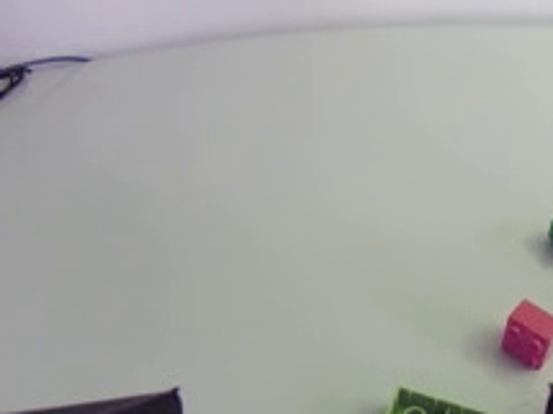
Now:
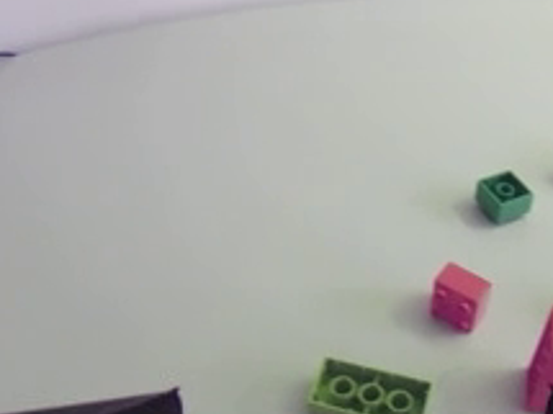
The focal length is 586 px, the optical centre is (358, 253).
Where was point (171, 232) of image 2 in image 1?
[245, 251]
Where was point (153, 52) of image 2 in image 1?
[228, 68]
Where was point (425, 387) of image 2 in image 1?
out of view
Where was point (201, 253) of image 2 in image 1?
[276, 274]
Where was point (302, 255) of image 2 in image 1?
[377, 283]
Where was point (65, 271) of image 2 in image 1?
[136, 282]
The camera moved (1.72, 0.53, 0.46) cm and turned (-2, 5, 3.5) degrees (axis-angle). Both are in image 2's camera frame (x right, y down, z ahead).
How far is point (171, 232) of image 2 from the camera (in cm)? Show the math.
Same point in image 1: (245, 251)
Lens distortion: too large to triangulate
Estimated depth: about 42.7 cm
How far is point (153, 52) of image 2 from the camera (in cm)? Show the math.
Same point in image 1: (228, 68)
Lens distortion: too large to triangulate
Estimated depth: about 63.4 cm
